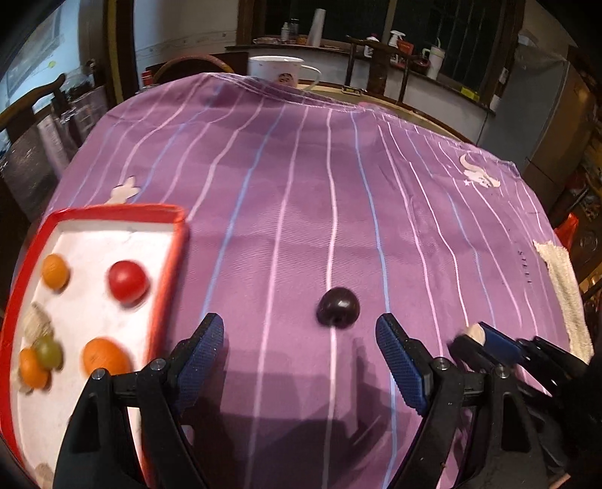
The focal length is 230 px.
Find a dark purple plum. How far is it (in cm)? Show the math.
Location: (338, 307)
Edges: (317, 304), (360, 311)
Span in pixels = √((360 − 317)² + (311 − 304)²) = 44 px
True span ≈ 2.8 cm
Distance = focal length × true span ÷ span in pixels = 230 × 2.8 ÷ 44 = 14.6 cm
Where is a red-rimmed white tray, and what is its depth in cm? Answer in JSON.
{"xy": [113, 211], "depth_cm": 16.0}
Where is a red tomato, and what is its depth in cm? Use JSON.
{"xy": [127, 281], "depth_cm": 12.5}
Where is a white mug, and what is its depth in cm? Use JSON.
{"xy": [277, 70], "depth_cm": 31.7}
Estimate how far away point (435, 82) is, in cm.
102.5
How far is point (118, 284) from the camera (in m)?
0.122
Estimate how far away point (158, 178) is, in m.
0.221
